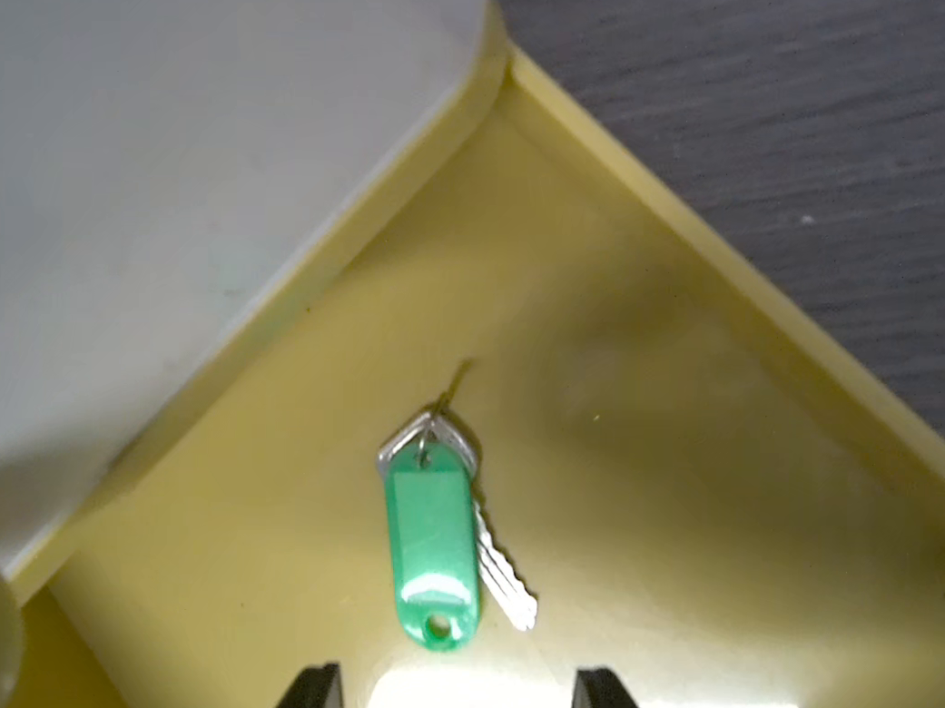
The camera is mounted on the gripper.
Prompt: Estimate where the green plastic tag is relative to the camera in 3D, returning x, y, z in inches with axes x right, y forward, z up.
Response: (-0.4, 5.8, -1.3)

